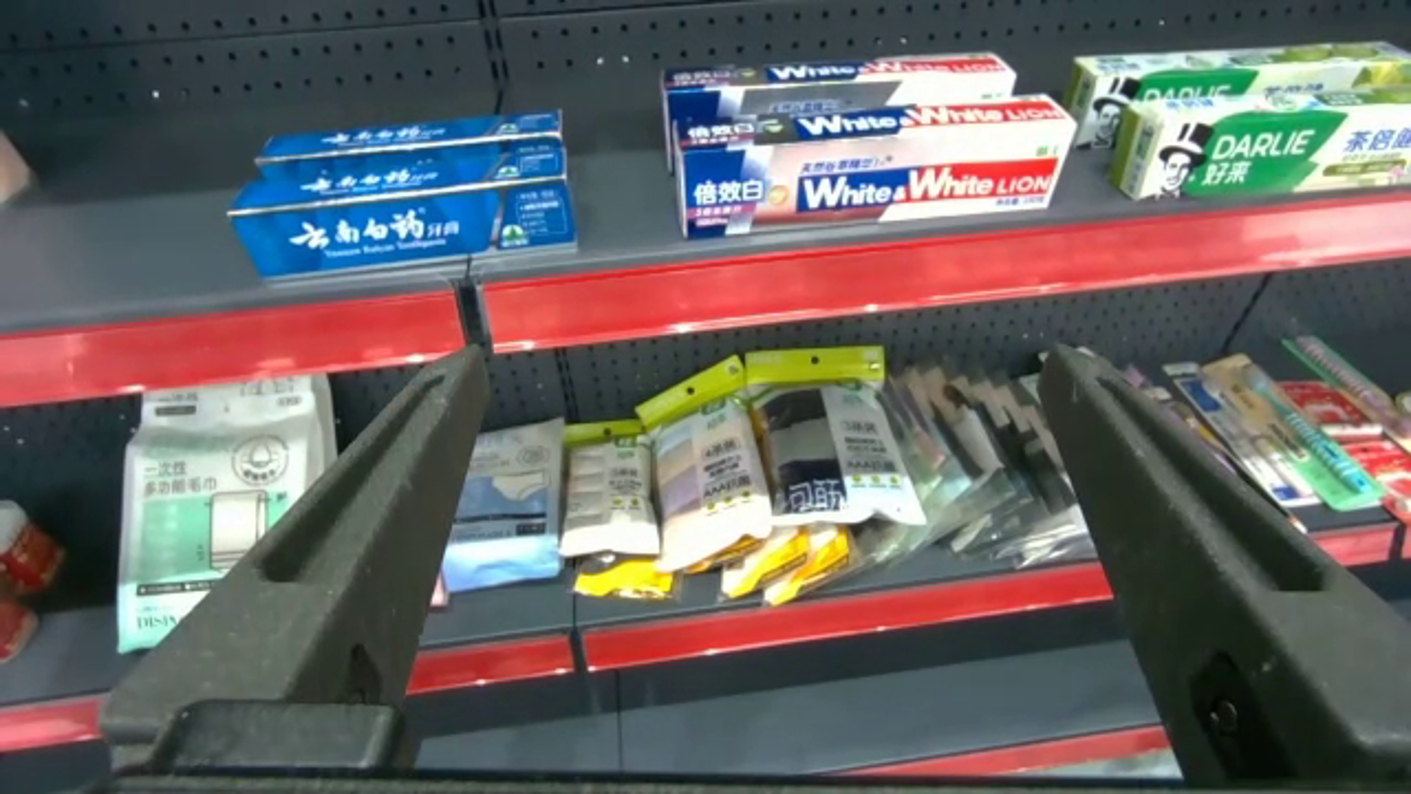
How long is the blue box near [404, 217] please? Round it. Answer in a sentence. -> The estimate for the length of the blue box near [404, 217] is 0.18 m.
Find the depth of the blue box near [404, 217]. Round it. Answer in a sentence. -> The camera depth at the blue box near [404, 217] is 0.40 m.
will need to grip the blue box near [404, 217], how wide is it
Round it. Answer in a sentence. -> The blue box near [404, 217] is approximately 0.05 m in width.
